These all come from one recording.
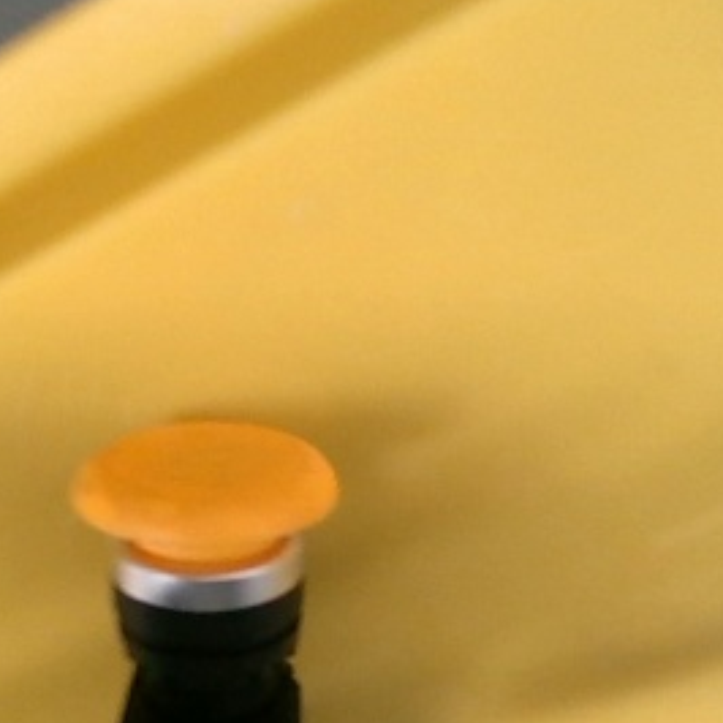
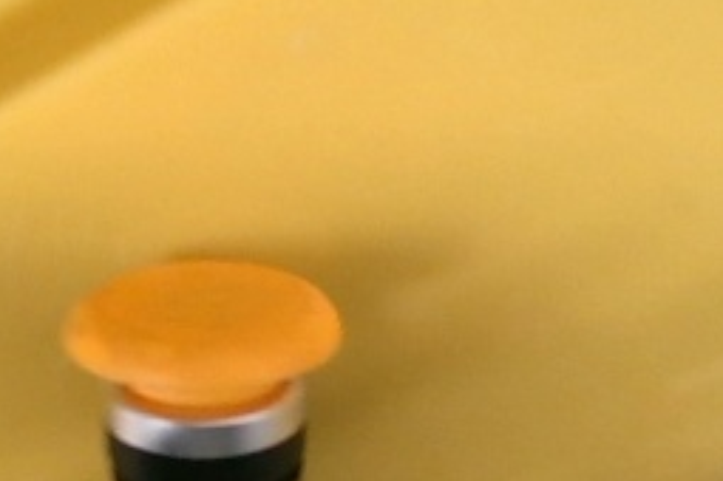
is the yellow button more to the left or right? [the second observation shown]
Left.
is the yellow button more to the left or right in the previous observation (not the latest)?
Left.
